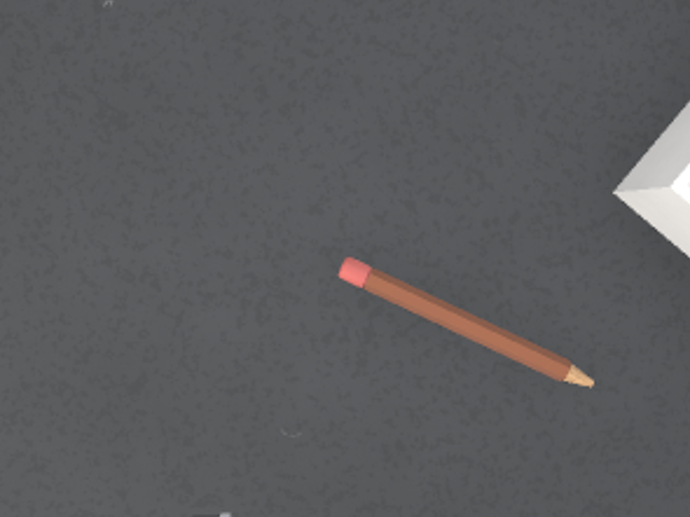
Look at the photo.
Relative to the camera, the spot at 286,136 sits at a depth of 10.3 inches.
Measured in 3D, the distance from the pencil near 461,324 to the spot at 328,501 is 3.6 inches.
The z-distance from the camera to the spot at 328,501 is 10.6 inches.
